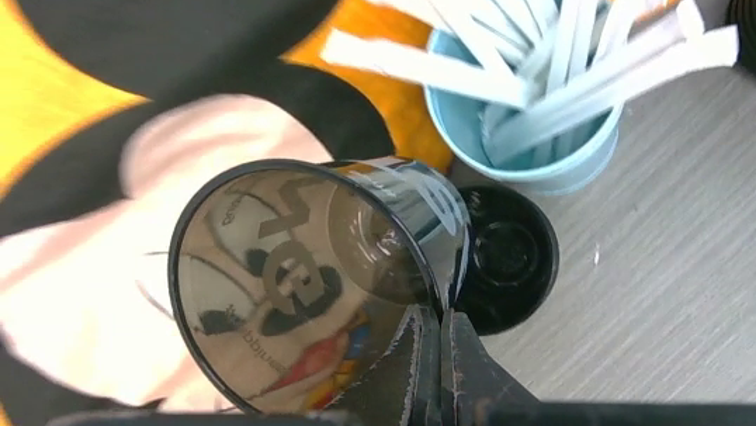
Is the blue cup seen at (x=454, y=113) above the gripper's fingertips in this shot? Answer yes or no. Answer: Yes.
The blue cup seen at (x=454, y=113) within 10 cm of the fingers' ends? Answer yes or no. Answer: No
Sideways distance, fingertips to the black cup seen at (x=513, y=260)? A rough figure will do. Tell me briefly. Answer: Estimate: 5 cm to the right.
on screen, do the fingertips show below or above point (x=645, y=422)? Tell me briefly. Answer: The fingertips appear above point (x=645, y=422) in the shot.
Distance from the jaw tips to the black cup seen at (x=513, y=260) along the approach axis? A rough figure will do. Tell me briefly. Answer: Roughly 15 cm ahead of the tips.
